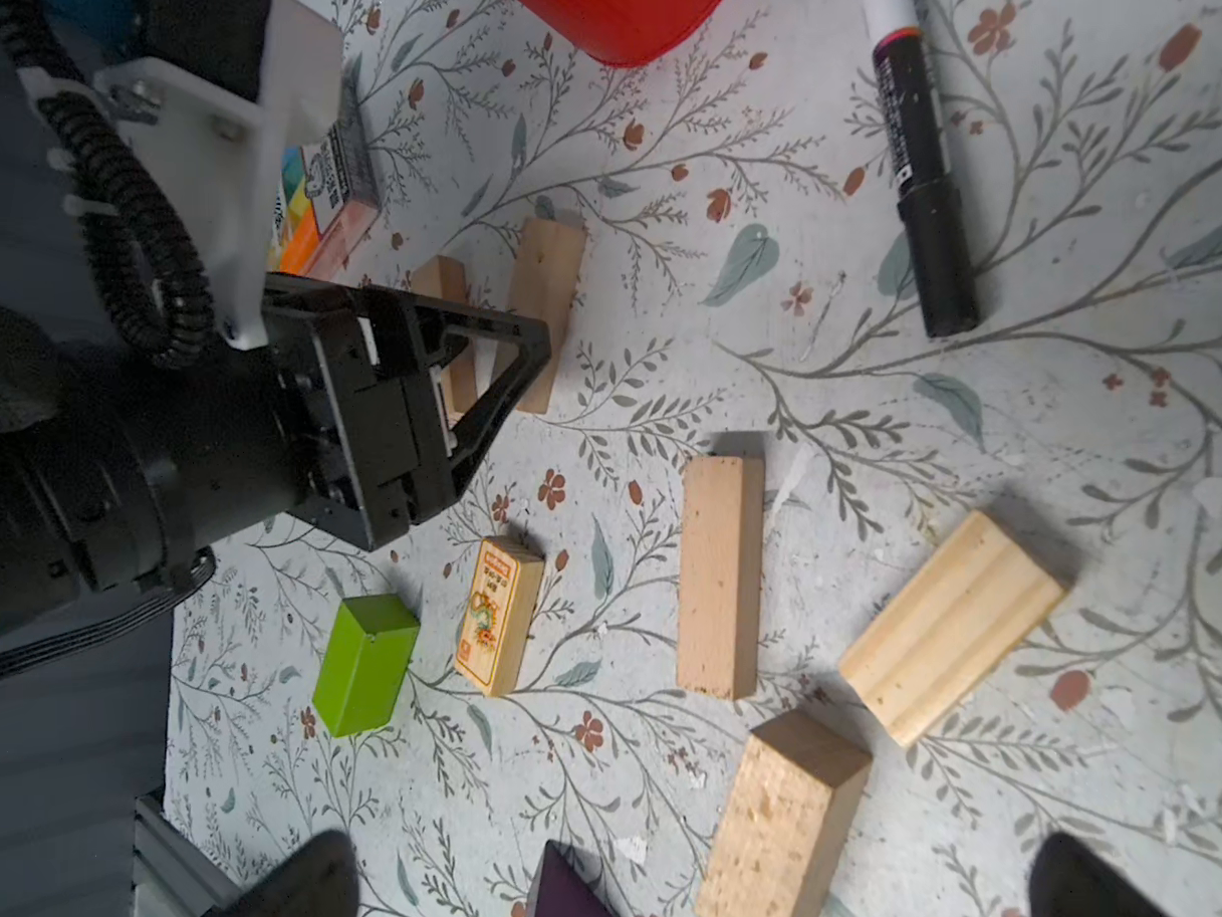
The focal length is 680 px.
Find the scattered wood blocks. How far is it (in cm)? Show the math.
Pixel: (717, 576)
Edge pixels: (680, 564), (762, 567)
Apparent size = sqrt((762 - 680)^2 + (567 - 564)^2) = 82 px
Physical size: about 2.8 cm
Distance from the camera = focal length * physical size / apparent size = 680 * 2.8 / 82 = 23.2 cm
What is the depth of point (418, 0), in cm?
37.0
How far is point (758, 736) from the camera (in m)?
0.198
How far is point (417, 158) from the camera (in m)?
0.367
